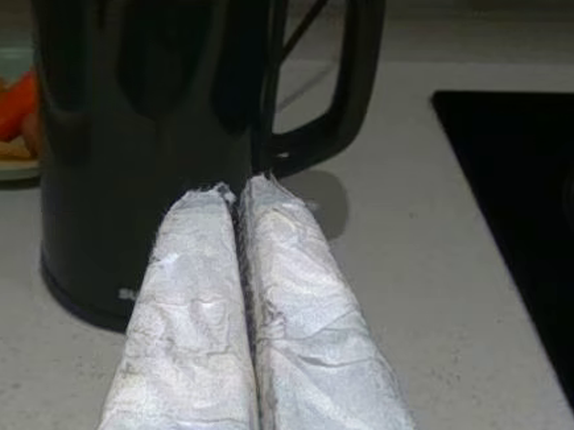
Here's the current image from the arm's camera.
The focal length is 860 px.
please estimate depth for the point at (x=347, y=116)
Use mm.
I'd say 518 millimeters.
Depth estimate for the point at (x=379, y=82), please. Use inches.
31.2 inches or so.
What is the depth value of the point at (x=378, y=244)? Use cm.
That's 63.7 centimeters.
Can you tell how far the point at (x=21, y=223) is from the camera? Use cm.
59.6 centimeters.
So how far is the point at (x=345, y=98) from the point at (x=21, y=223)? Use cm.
Roughly 24.7 centimeters.
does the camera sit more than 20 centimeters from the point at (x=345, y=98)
yes
